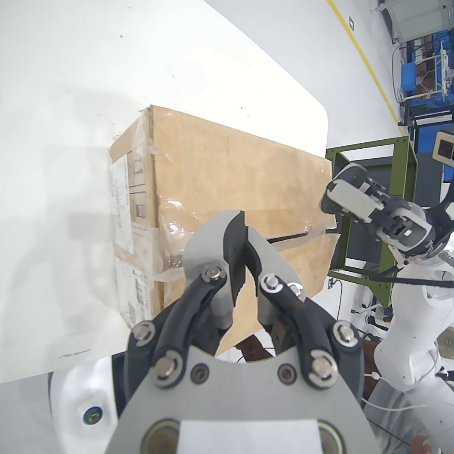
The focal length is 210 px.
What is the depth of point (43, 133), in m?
0.220
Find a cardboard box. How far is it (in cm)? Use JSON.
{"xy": [179, 169], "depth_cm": 16.7}
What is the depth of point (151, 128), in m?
0.152
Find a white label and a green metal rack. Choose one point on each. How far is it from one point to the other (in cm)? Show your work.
White label: pixel (118, 169), depth ≈ 23.0 cm
Green metal rack: pixel (405, 163), depth ≈ 81.5 cm
Gap in the image plane ≈ 83.0 cm
Depth gap = 81.5 - 23.0 = 58.5 cm
Total distance = √(gap in the image plane² + depth gap²) = √(83.0² + 58.5²) = 101.5 cm
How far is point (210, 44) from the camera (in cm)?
35.1
